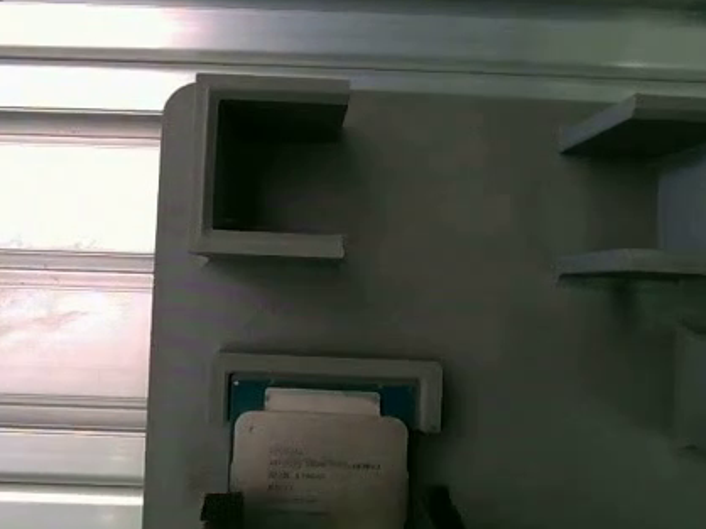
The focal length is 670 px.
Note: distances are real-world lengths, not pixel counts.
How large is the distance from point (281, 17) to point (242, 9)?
0.011 meters

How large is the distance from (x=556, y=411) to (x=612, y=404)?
15 mm

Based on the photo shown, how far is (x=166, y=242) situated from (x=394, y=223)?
0.061 m

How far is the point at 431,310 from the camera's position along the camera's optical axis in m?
0.182

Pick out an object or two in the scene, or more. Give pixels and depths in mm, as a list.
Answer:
- grey fixture plate [514, 403]: 184 mm
- shallow grey nest [328, 372]: 167 mm

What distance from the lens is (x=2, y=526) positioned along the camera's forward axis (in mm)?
177

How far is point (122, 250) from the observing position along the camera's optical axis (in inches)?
7.13

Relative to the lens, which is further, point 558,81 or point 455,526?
point 558,81

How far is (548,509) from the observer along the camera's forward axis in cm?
18.4

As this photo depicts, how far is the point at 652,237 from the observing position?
0.617 feet

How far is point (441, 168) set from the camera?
0.600ft

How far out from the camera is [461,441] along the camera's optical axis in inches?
7.16

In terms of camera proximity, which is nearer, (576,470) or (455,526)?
(455,526)

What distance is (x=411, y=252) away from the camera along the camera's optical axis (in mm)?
181

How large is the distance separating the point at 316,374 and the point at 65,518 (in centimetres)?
8.3

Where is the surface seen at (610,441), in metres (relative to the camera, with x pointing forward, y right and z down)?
(0.186, 0.068, 0.047)

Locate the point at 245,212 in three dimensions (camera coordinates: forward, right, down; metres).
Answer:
(0.176, -0.029, -0.014)
